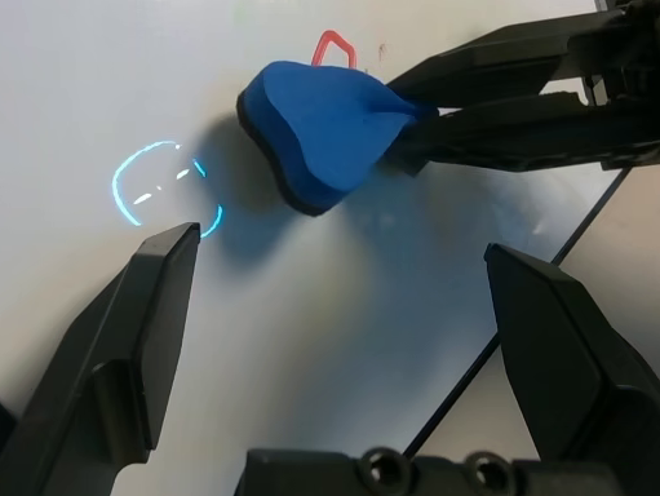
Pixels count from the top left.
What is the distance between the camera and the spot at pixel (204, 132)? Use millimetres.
I'd say 158mm.

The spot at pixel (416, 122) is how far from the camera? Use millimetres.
176mm, roughly.

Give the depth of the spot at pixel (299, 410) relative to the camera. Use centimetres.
Somewhere near 17.7cm.

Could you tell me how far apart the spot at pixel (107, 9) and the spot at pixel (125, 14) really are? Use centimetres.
Close to 0.5cm.

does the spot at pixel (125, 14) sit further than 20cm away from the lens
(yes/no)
No.

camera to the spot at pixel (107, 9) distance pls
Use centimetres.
It's roughly 14.0cm from the lens.

